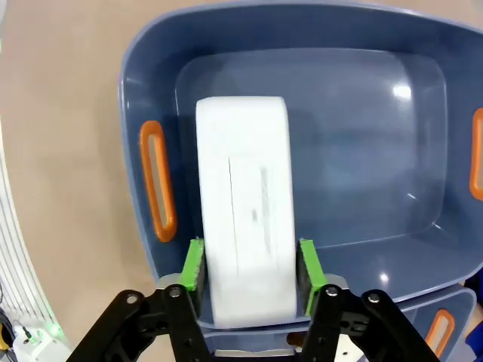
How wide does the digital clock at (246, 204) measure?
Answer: approx. 4 cm
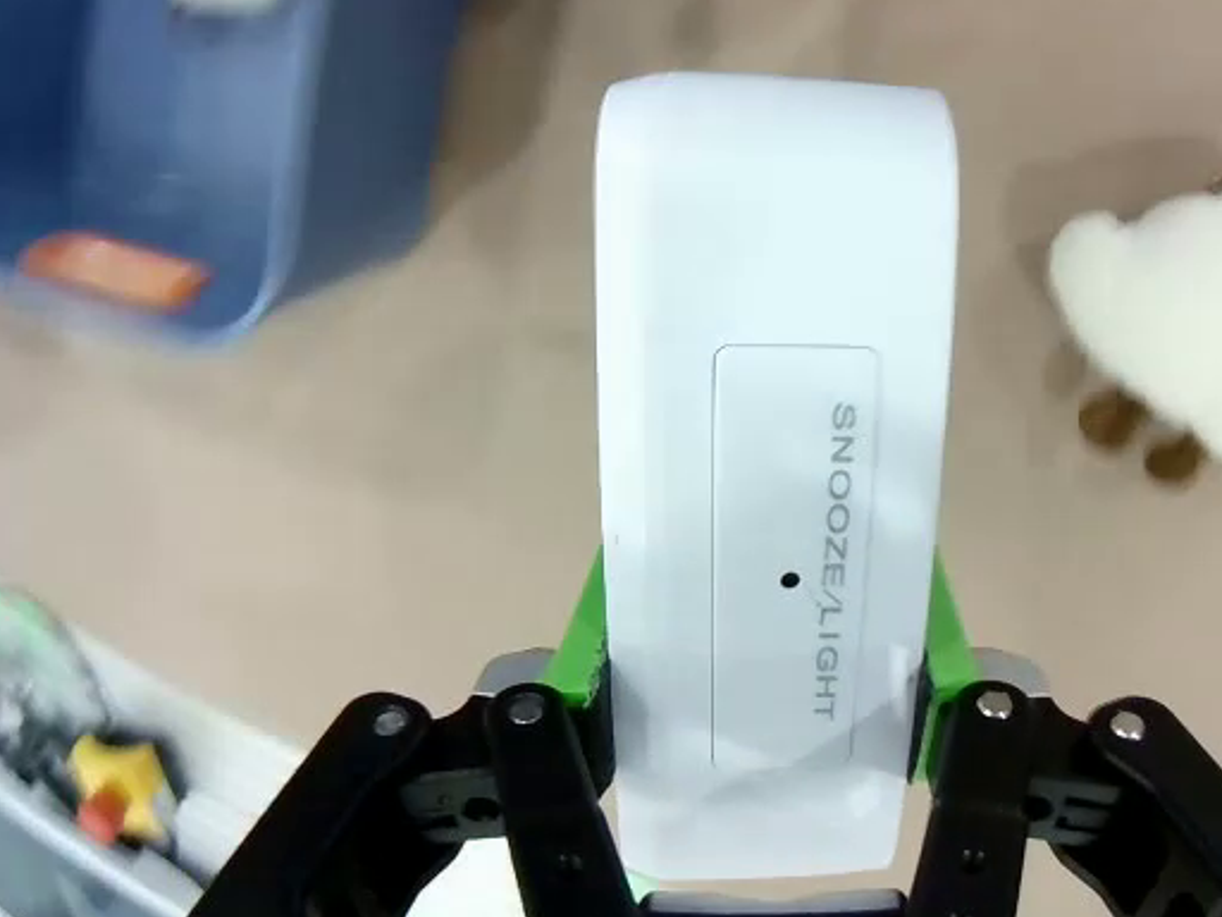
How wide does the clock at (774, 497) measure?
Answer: approx. 4 cm
